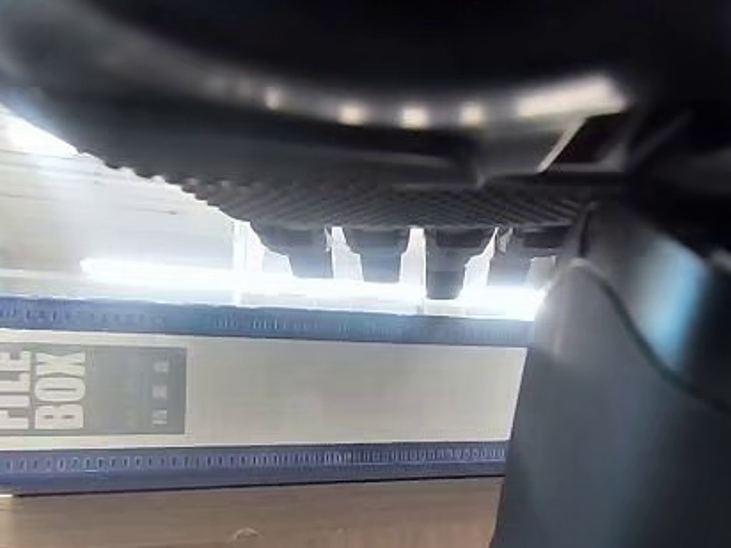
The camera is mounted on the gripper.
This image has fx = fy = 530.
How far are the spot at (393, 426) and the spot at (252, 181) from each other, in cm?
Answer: Best guess: 9.1 centimetres.
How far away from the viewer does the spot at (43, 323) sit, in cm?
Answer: Roughly 13.0 centimetres from the viewpoint.
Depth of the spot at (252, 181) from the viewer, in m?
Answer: It's about 0.065 metres away.
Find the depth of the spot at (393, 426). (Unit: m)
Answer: 0.137 metres, roughly.
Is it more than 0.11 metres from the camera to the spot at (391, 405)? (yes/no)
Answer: yes
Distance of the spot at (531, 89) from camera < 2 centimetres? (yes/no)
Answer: no
